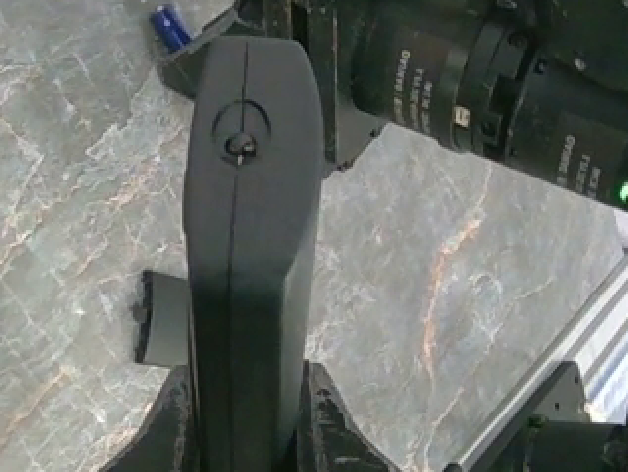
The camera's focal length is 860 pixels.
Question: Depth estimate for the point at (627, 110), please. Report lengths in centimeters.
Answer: 24.8

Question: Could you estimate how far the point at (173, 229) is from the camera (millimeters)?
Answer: 367

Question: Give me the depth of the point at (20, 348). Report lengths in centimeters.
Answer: 30.3

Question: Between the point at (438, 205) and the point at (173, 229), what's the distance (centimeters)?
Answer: 22.3

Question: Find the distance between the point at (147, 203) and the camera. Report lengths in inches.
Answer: 14.1

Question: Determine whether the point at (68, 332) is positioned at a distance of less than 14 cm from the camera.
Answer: no

